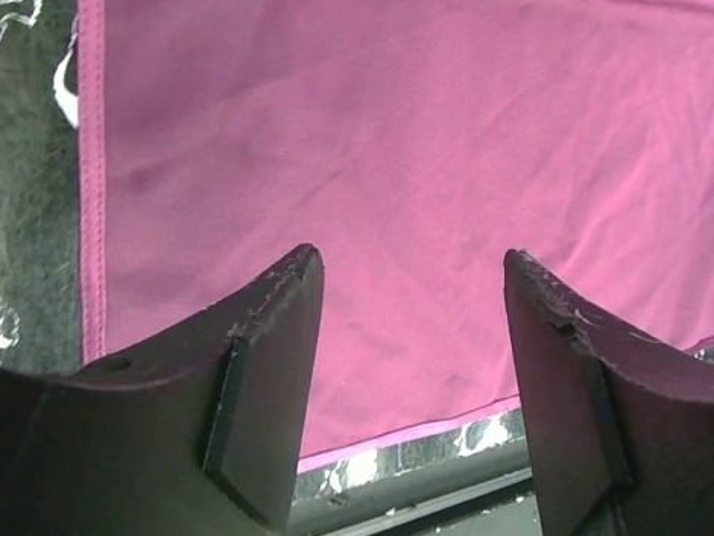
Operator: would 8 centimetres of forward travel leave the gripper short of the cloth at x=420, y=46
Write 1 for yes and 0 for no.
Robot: 1
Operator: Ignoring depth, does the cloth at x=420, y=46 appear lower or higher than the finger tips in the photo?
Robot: higher
